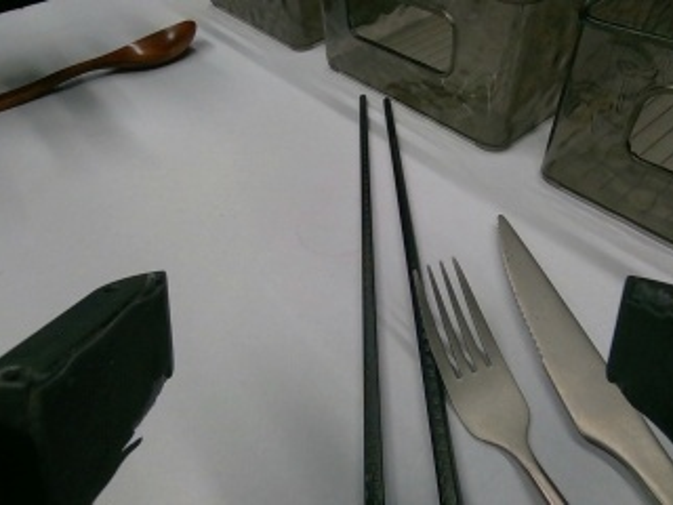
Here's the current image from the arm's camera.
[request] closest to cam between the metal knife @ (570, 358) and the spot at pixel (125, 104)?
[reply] The metal knife @ (570, 358).
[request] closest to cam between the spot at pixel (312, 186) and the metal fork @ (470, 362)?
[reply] The metal fork @ (470, 362).
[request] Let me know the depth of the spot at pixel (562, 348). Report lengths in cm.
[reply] 15.9 centimeters.
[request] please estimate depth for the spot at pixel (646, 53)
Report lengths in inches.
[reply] 6.3 inches.
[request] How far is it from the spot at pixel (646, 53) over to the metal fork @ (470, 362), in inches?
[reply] 5.0 inches.
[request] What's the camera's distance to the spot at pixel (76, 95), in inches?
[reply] 13.1 inches.
